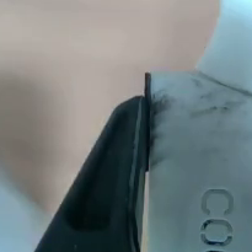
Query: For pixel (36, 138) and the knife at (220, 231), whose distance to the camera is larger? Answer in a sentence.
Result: Checking pixel (36, 138) against the knife at (220, 231), the farther from the camera turns out to be pixel (36, 138).
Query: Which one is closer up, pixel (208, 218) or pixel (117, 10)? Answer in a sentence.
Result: Of pixel (208, 218) and pixel (117, 10), the one in front from the camera's view is pixel (208, 218).
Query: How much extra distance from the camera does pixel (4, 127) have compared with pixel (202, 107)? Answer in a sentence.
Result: Pixel (4, 127) sits deeper in the scene than pixel (202, 107), by 35.8 centimeters.
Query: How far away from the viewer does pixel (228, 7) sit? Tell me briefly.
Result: The distance from the camera to pixel (228, 7) is 13.9 centimeters.
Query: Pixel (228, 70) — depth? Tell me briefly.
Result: Pixel (228, 70) appears at a camera distance of 13.7 centimeters.
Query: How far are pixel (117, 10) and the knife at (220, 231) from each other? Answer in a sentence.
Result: The segment joining pixel (117, 10) and the knife at (220, 231) has a length of 51.3 centimeters.
